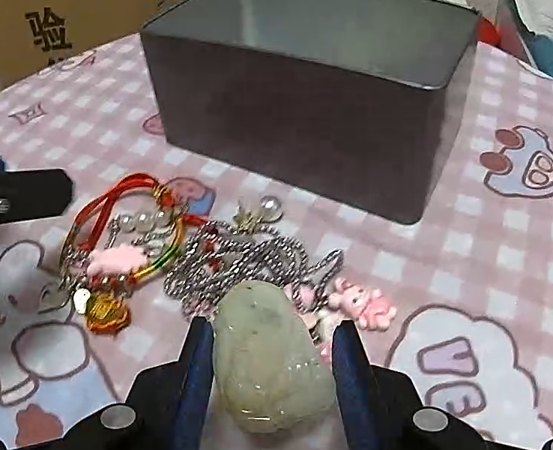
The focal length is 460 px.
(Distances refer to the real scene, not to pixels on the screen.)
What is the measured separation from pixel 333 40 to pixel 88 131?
0.160 m

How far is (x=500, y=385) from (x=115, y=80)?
0.287 meters

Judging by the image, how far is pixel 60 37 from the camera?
31.54 inches

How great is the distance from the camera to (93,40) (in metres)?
0.792

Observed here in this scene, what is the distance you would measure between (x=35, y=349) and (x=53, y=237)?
2.33 inches

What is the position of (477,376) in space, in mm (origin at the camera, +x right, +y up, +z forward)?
(69, -53, 144)

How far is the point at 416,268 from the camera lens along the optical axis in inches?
6.96

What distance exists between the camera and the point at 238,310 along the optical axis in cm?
12.5

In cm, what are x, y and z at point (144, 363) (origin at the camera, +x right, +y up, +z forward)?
(-4.7, -5.0, 15.6)

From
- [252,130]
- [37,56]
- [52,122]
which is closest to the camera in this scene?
[252,130]

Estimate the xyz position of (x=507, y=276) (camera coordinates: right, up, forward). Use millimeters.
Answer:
(93, -21, 170)

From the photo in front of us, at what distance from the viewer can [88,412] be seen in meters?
0.143

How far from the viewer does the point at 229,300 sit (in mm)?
128

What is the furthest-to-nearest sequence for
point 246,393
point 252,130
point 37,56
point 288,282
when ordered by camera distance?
point 37,56, point 252,130, point 288,282, point 246,393

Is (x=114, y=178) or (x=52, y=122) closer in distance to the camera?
(x=114, y=178)

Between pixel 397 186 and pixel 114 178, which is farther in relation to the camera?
pixel 114 178

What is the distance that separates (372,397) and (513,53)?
121.4cm

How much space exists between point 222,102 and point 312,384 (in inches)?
5.17

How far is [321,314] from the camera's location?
165mm

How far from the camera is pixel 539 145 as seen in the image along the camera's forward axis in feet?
0.739

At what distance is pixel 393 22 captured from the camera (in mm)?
182

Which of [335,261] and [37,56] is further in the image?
[37,56]

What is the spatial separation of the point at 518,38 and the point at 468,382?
114.2cm
